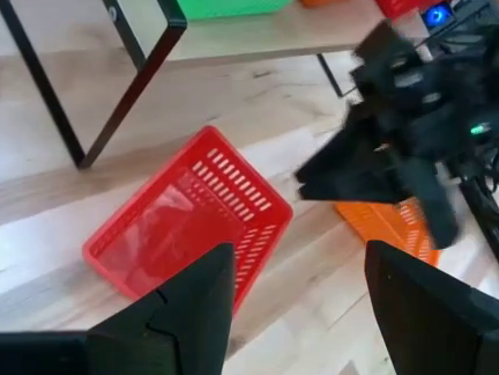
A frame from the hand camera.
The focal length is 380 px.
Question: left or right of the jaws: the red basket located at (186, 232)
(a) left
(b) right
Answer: (a)

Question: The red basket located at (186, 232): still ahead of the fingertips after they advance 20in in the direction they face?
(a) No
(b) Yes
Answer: (a)

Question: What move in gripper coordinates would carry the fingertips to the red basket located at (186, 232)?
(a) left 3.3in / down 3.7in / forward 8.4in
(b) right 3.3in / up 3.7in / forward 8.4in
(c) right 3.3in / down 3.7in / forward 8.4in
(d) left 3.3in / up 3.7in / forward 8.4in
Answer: (a)

